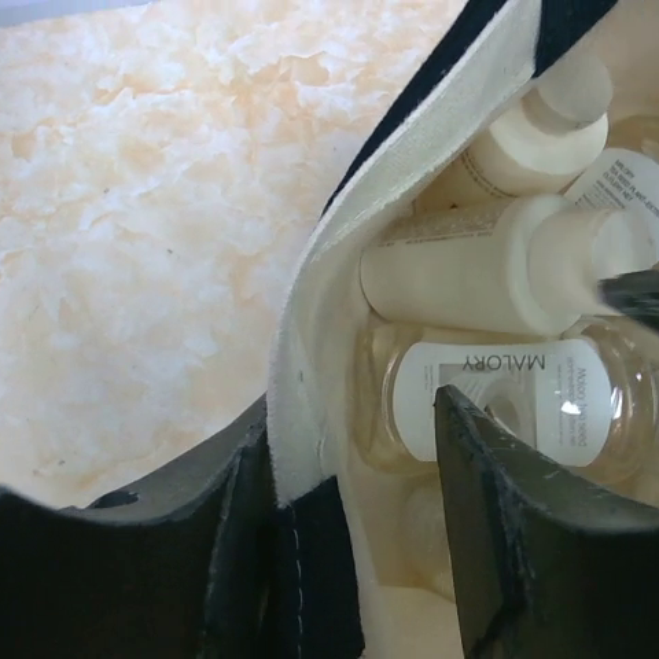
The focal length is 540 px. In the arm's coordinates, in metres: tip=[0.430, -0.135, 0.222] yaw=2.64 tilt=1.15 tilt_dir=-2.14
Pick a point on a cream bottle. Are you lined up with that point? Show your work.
Cream bottle: at (512, 267)
Going straight down, the gripper lands at: (321, 445)
Offset right in the picture: about 0.076 m
Offset up in the picture: about 0.071 m
Picture right, in the arm's axes = (cos(yaw), sin(yaw)) = (cos(2.64), sin(2.64)) = (-0.877, 0.481)
Picture up, in the arm's axes = (-sin(yaw), cos(yaw)) = (-0.481, -0.877)
Move = offset right * picture right + offset up * picture up = 0.076 * (-0.877, 0.481) + 0.071 * (-0.481, -0.877) = (-0.101, -0.026) m
New position = tip + move = (0.430, -0.135) + (-0.101, -0.026) = (0.329, -0.161) m
Length of the move = sqrt((-0.101)^2 + (-0.026)^2) = 0.104 m
Lined up (within 0.02 m)? 0.104 >= 0.02, so no
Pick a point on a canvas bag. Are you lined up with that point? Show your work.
Canvas bag: at (332, 607)
Going straight down, the gripper lands at: (321, 445)
Offset right in the picture: about -0.011 m, ignoring height (the point only appears right of the landing spot because of the viewpoint)
Offset up in the picture: about -0.046 m
Picture right, in the arm's axes = (cos(yaw), sin(yaw)) = (cos(2.64), sin(2.64)) = (-0.877, 0.481)
Picture up, in the arm's axes = (-sin(yaw), cos(yaw)) = (-0.481, -0.877)
Move = offset right * picture right + offset up * picture up = -0.011 * (-0.877, 0.481) + (-0.046) * (-0.481, -0.877) = (0.032, 0.035) m
New position = tip + move = (0.430, -0.135) + (0.032, 0.035) = (0.462, -0.100) m
Length of the move = sqrt(0.032^2 + 0.035^2) = 0.047 m
Lined up (within 0.02 m)? 0.047 >= 0.02, so no
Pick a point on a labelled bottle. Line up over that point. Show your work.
Labelled bottle: at (580, 397)
Going straight down, the gripper lands at: (321, 445)
Offset right in the picture: about 0.122 m
Offset up in the picture: about 0.019 m
Picture right, in the arm's axes = (cos(yaw), sin(yaw)) = (cos(2.64), sin(2.64)) = (-0.877, 0.481)
Picture up, in the arm's axes = (-sin(yaw), cos(yaw)) = (-0.481, -0.877)
Move = offset right * picture right + offset up * picture up = 0.122 * (-0.877, 0.481) + 0.019 * (-0.481, -0.877) = (-0.116, 0.042) m
New position = tip + move = (0.430, -0.135) + (-0.116, 0.042) = (0.314, -0.093) m
Length of the move = sqrt((-0.116)^2 + 0.042^2) = 0.123 m
Lined up to begin with (within 0.02 m)? 0.123 >= 0.02, so no
